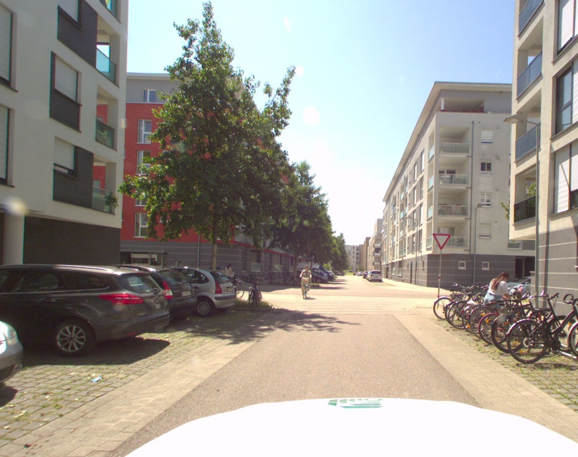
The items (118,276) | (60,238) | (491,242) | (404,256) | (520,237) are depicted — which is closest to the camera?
(118,276)

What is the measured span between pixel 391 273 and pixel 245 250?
32.0 metres

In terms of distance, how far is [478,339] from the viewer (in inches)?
261

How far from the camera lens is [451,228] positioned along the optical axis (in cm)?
3172

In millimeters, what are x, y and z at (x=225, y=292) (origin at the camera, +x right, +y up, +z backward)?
(-1932, -2060, -11312)

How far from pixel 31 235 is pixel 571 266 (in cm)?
1918

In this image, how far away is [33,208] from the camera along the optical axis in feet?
41.9

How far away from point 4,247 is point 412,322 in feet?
46.4

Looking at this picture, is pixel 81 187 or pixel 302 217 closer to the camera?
pixel 81 187

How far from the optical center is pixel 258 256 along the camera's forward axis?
138 ft

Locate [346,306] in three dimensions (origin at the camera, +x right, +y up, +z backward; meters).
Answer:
(2.52, -3.30, -14.13)

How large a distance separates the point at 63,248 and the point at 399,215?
4504 cm

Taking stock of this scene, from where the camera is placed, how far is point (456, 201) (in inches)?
1245

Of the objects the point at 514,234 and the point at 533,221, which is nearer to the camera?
the point at 533,221

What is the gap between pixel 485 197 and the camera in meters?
28.7

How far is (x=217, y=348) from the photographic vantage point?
6.86m

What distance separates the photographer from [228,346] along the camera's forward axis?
696 centimetres

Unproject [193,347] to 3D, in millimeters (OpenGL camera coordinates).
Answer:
(-1783, -2288, -6826)

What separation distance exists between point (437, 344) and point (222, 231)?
11676mm

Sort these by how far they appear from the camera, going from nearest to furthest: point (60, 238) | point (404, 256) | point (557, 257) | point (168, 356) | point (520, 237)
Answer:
point (168, 356) → point (557, 257) → point (520, 237) → point (60, 238) → point (404, 256)

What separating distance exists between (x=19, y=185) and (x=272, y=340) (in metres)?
9.87

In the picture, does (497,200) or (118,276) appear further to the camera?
(497,200)

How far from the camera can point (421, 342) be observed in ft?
21.7
